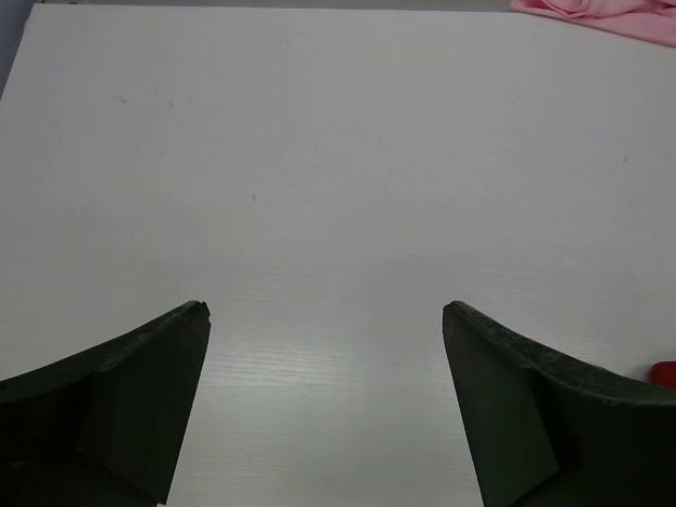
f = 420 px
- what's the real distance the spot at (388,197) to the spot at (2,216)
Answer in metres. Digits only.
= 0.369
- The spot at (388,197) is less than 0.92 metres from camera, true?
= yes
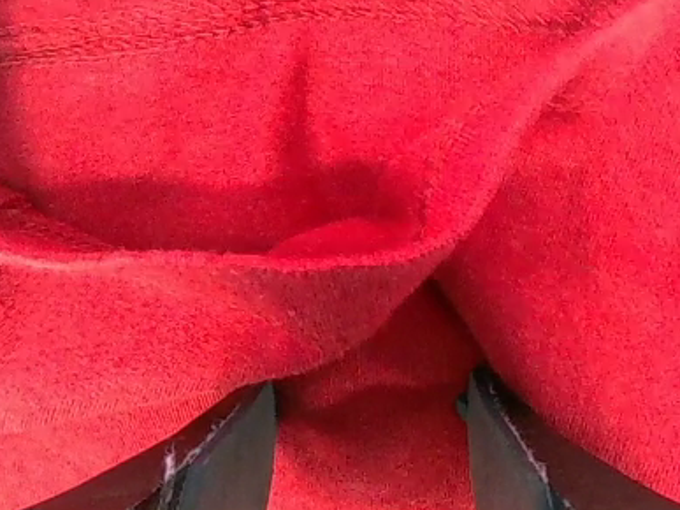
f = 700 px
- what's the real distance the spot at (392,34) to the spot at (556,509)
Answer in metres. Digits only.
= 0.080
- The spot at (556,509) is less than 0.05 metres from camera, true?
= no
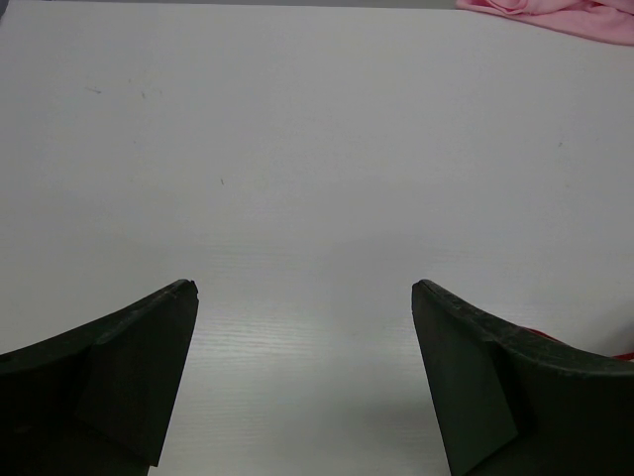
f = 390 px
- what's the real distance the spot at (485,349) to the spot at (516,421)
Answer in metres. Digits only.
= 0.016
- The spot at (340,63) is less than 0.19 metres from camera, true?
= no
